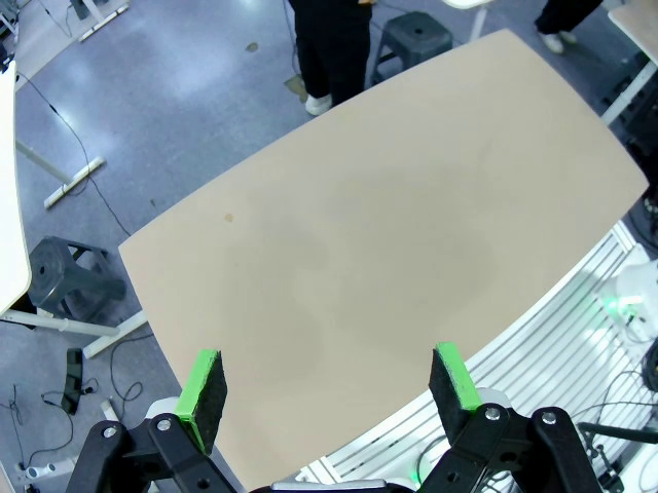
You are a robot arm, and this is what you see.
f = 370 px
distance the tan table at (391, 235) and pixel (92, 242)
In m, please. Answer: 1.73
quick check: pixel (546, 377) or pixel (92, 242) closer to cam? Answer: pixel (546, 377)
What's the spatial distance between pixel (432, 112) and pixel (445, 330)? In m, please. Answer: 0.48
